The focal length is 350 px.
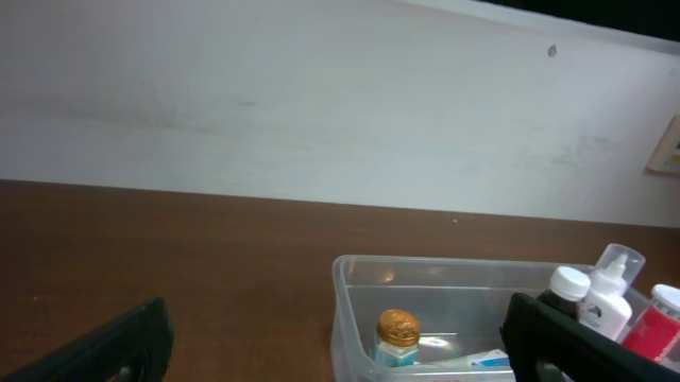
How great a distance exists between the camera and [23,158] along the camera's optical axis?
53.6cm

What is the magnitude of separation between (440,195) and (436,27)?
1.029ft

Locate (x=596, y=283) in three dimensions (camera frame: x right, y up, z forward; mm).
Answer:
(253, -91, 338)

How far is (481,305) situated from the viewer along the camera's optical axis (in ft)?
1.25

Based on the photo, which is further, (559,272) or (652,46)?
(652,46)

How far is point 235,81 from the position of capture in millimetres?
546

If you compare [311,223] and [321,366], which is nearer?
[321,366]

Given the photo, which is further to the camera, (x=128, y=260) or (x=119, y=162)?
(x=119, y=162)

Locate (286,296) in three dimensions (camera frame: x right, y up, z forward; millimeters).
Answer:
(-65, -124, 407)

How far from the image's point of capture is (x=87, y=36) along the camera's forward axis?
0.49 metres

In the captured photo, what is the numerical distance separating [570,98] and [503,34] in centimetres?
20.0

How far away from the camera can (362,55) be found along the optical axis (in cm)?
56.6

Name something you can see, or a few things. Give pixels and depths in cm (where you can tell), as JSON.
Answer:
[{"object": "container", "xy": [356, 317]}, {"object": "gold-capped bottle", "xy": [396, 334], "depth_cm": 31.2}]

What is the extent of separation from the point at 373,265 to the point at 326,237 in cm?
21.7

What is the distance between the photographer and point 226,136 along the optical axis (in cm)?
57.8

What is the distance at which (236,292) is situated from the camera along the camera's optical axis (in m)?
0.40

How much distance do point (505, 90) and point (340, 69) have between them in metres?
0.31

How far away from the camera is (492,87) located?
2.052 feet
